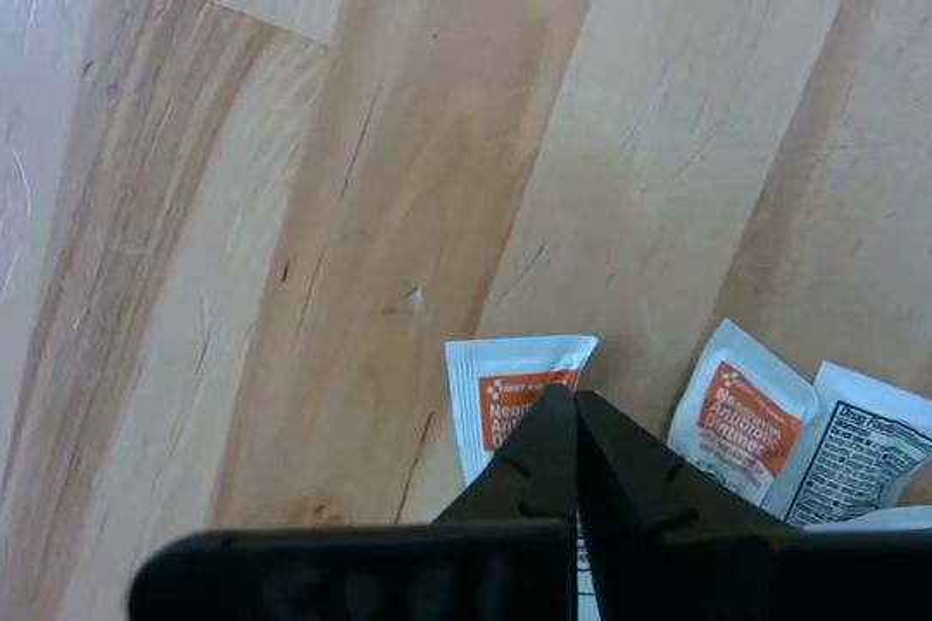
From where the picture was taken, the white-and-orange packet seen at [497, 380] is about 11.5 centimeters away.
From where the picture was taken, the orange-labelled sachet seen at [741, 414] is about 11.3 centimeters away.
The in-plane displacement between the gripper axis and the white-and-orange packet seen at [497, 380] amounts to 1.6 centimeters to the left and 0.4 centimeters up.
